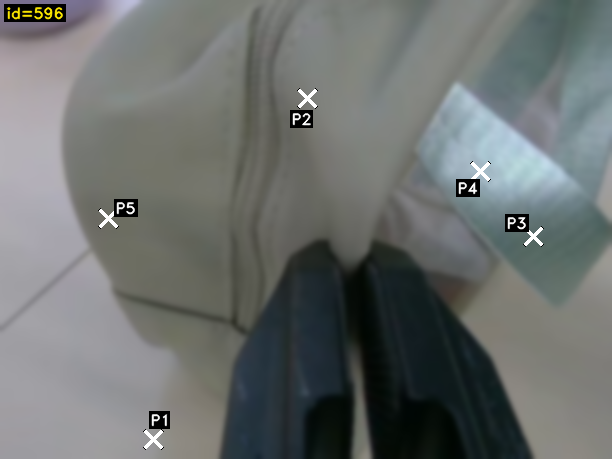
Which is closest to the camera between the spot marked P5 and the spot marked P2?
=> The spot marked P2.
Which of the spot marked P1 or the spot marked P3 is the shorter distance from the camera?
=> The spot marked P3.
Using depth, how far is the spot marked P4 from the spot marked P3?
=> Approximately 0.8 inches.
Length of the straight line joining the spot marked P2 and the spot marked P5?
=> Approximately 2.4 inches.
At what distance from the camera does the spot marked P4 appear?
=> Approximately 4.0 inches.
